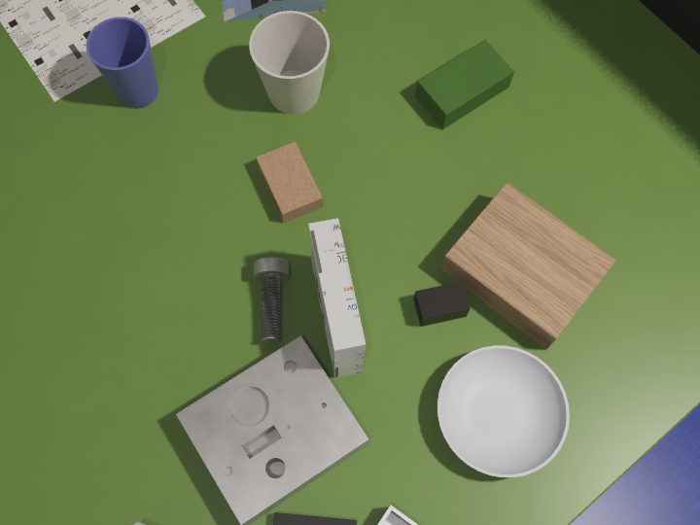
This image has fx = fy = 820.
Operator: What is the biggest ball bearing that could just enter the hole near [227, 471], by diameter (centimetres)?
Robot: Roughly 0.9 centimeters.
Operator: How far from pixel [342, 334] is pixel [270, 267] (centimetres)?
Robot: Roughly 14.4 centimeters.
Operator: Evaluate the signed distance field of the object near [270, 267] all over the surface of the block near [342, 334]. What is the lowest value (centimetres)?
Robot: Roughly 2.4 centimeters.
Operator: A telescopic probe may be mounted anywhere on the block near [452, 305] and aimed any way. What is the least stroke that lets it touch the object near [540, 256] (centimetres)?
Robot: Roughly 0.5 centimeters.
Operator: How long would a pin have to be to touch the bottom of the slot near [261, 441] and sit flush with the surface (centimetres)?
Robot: Roughly 2.4 centimeters.
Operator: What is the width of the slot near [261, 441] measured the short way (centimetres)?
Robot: Roughly 1.5 centimeters.
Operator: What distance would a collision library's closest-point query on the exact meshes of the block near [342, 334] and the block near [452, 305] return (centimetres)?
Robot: Roughly 7.1 centimeters.
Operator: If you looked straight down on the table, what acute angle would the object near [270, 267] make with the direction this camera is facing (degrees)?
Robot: Roughly 3 deg.
